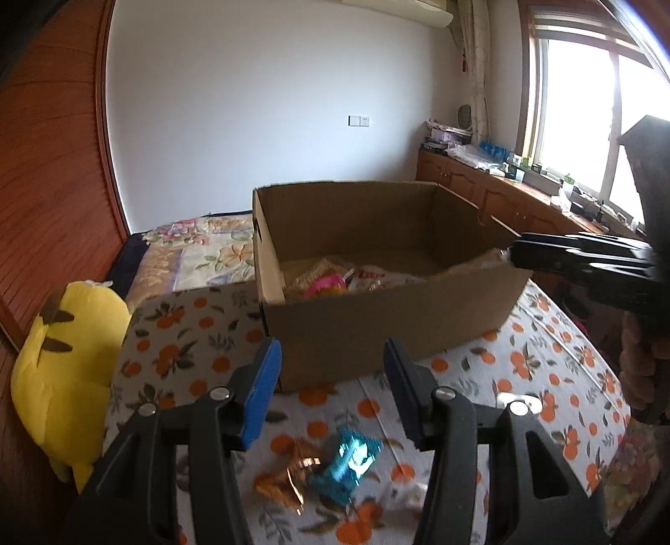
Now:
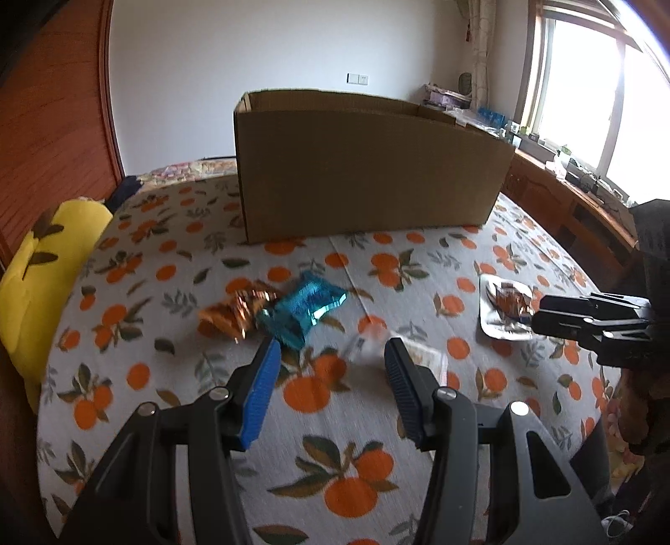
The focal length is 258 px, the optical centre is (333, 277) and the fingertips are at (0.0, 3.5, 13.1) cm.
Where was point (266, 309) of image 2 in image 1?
[315, 476]
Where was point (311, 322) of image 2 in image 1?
[355, 483]
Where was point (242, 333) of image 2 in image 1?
[301, 504]
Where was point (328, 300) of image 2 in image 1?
[366, 458]
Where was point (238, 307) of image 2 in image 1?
[293, 482]
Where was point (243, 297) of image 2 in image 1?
[294, 470]
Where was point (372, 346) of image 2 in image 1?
[403, 492]
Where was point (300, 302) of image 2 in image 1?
[344, 469]
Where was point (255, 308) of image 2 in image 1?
[304, 476]
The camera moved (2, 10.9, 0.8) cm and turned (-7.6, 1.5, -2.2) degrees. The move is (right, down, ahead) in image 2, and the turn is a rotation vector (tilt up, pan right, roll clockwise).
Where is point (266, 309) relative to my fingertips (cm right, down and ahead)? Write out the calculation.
Same point in image 1: (315, 476)
Lens distortion: too large to triangulate
Depth by eye ≈ 16.4 cm
Right of the camera = (x - centre x) * depth / focal length = (266 - 333) * 16.4 / 258 = -4.3 cm
Down from the camera = (y - centre y) * depth / focal length = (309 - 277) * 16.4 / 258 = 2.0 cm
Offset = (right, down, depth) - fingertips = (-4.3, 2.0, 16.4) - (0.0, 3.5, 13.1) = (-4.3, -1.5, 3.3) cm
Between the fingers? no
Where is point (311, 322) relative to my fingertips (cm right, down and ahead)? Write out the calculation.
Same point in image 1: (355, 483)
Lens distortion: too large to triangulate
Depth by eye ≈ 16.2 cm
Right of the camera = (x - centre x) * depth / focal length = (311 - 333) * 16.2 / 258 = -1.4 cm
Down from the camera = (y - centre y) * depth / focal length = (322 - 277) * 16.2 / 258 = 2.8 cm
Offset = (right, down, depth) - fingertips = (-1.4, 2.8, 16.2) - (0.0, 3.5, 13.1) = (-1.4, -0.7, 3.1) cm
Between the fingers? no
